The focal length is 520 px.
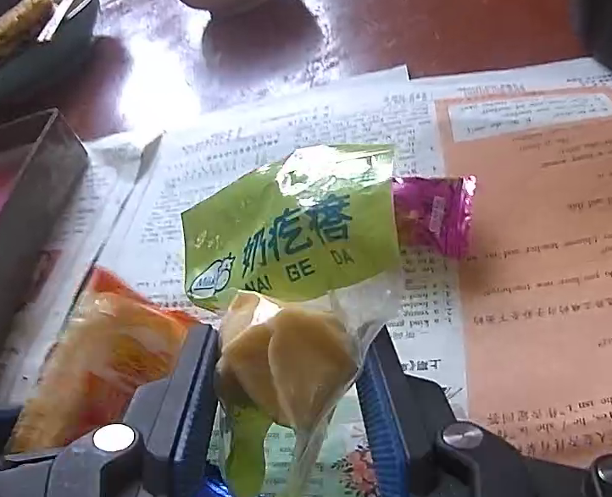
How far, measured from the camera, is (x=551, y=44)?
24.6 centimetres

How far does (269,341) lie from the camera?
0.106m

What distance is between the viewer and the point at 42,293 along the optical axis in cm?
24.3

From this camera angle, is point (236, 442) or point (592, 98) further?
point (592, 98)

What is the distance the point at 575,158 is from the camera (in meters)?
0.186

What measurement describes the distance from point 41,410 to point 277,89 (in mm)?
219

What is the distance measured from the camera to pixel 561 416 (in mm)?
134

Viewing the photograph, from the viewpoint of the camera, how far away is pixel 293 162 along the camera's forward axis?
13.5cm

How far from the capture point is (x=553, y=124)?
19.8 centimetres

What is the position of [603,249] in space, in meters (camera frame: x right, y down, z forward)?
(0.105, 0.002, 0.163)

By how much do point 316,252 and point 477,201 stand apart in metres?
0.100

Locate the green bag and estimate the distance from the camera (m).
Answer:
[297,240], 0.120 m

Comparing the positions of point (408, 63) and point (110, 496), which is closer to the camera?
point (110, 496)

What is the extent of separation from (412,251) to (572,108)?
9.9 centimetres

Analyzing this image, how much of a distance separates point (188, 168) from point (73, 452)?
210 millimetres

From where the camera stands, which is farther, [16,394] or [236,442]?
[16,394]

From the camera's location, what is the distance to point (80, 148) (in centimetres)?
30.4

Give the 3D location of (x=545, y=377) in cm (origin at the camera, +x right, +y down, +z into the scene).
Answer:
(7.3, 4.0, 14.4)
